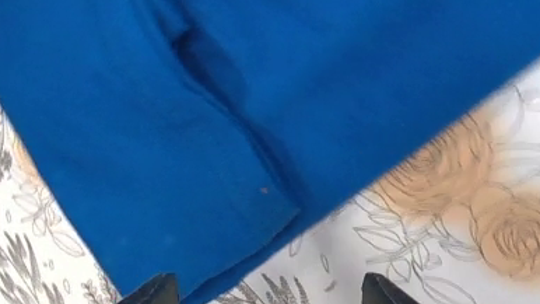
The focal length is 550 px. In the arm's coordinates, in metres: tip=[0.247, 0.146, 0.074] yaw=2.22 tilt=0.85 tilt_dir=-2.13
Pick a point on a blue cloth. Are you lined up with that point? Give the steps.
Blue cloth: at (211, 52)
Spot straight below the gripper: (332, 253)
Offset right in the image ≈ -0.044 m
Offset up in the image ≈ 0.075 m
Image right, in the arm's axes = (cos(yaw), sin(yaw)) = (cos(2.22), sin(2.22)) = (-0.605, 0.797)
Image up, in the arm's axes = (-sin(yaw), cos(yaw)) = (-0.797, -0.605)
Move = offset right * image right + offset up * image up = -0.044 * (-0.605, 0.797) + 0.075 * (-0.797, -0.605) = (-0.033, -0.080) m
New position = tip + move = (0.247, 0.146) + (-0.033, -0.080) = (0.214, 0.066) m
Length of the move = sqrt((-0.033)^2 + (-0.080)^2) = 0.087 m
Lined up (within 0.02 m)? 0.087 >= 0.02, so no
